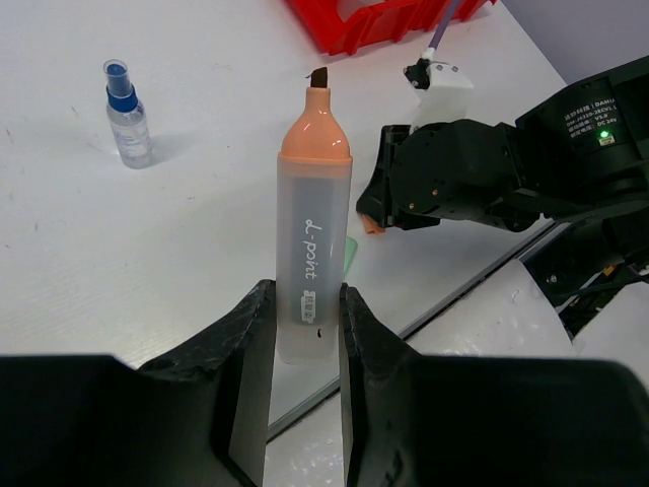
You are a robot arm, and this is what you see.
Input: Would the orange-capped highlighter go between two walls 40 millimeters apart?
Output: Yes.
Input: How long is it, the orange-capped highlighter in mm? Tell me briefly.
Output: My estimate is 96 millimeters.
